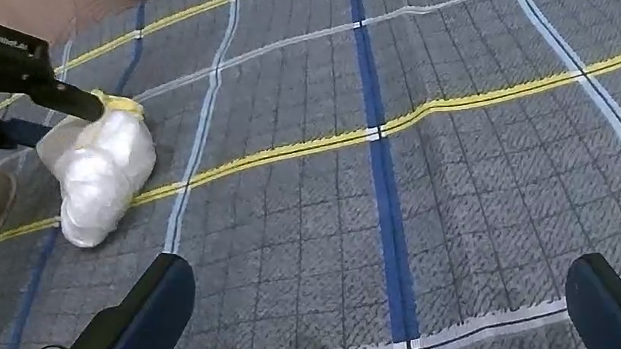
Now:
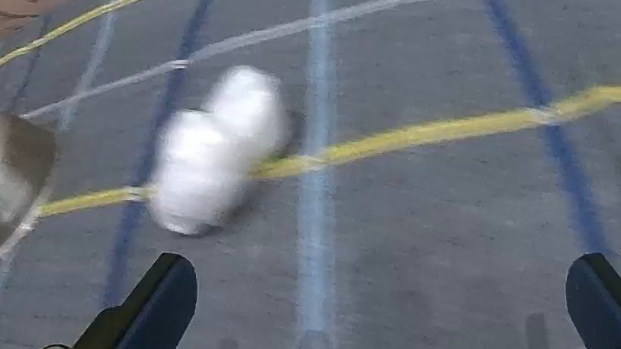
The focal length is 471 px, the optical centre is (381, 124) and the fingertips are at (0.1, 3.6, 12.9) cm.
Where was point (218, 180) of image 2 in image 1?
[104, 203]
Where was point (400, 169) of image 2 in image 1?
[239, 188]
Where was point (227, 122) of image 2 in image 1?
[108, 156]
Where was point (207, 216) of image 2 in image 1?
[97, 233]
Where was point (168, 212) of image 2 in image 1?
[71, 231]
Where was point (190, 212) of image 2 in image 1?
[85, 230]
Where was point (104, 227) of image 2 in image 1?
[34, 248]
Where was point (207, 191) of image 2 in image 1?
[95, 212]
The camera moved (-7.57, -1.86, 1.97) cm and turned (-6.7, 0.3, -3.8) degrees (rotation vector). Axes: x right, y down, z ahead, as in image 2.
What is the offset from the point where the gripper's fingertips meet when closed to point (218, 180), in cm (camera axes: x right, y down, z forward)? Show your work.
In image 1: (104, 203)
Lens distortion: too large to triangulate
Estimated depth ≈ 18.7 cm
Right of the camera ≈ -6.8 cm
Down from the camera ≈ 2.3 cm
From the fingertips = (right, down, depth) − fingertips = (-6.8, 2.3, 18.7) − (0.1, 3.6, 12.9) = (-6.9, -1.3, 5.8) cm
Is that point where the fingertips would close? no
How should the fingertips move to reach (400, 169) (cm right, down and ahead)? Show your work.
In image 1: (239, 188)
Lens distortion: small
Without the rotation = (239, 188) rotated by (6.7, -0.3, 3.8) degrees = (235, 123)
Shift in x = 235 − 400 = -165 px
Pixels from centre = 235 − 381 = -146 px
Depth = (focal length × move right − pixels from centre × move ahead) ÷ shift = (471 × (-7.57) − (-146) × 1.97) ÷ (-165) = (-3565.47 − (-287.62)) ÷ (-165) = -3277.85 ÷ (-165) = 19.9 cm
Right of the camera = (x − centre x) × depth ÷ focal length = (400 − 381) × 19.9 ÷ 471 = 0.8 cm
Down from the camera = (y − centre y) × depth ÷ focal length = (169 − 124) × 19.9 ÷ 471 = 1.9 cm
From the fingertips = (right, down, depth) − fingertips = (0.8, 1.9, 19.9) − (0.1, 3.6, 12.9) = (0.7, -1.7, 7.0) cm
Is that point where the fingertips would close? no
